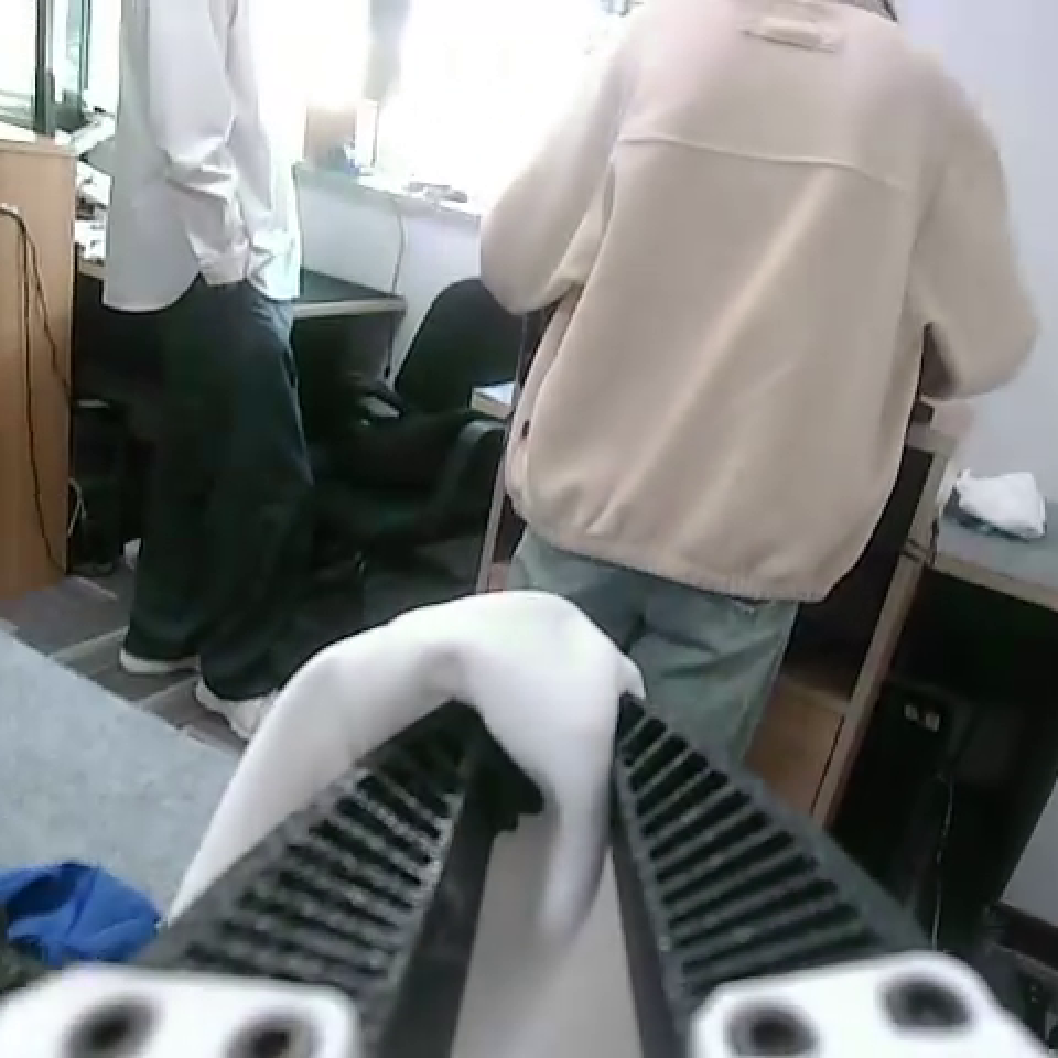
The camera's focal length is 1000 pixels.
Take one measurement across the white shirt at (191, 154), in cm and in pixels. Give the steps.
Real span: about 28.7 cm
Opposite edges: (115, 154), (291, 156)
Span in pixels = sqrt((291 - 115)^2 + (156 - 154)^2) = 176 px
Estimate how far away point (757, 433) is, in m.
0.99
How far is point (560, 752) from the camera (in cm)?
11.7
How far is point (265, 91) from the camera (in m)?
1.56
